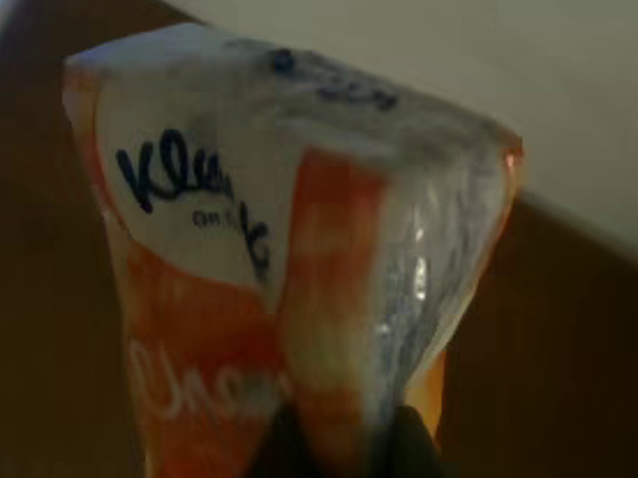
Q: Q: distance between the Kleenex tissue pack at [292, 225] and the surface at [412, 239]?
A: about 0.5 in
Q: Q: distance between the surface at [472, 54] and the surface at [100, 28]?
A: about 9.2 in
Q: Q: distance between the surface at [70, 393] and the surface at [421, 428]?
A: about 14.1 in
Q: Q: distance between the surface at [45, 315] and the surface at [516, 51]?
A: about 12.3 in
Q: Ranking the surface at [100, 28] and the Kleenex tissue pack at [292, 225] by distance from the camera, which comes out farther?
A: the surface at [100, 28]
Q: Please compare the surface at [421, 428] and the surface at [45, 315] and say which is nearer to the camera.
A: the surface at [421, 428]
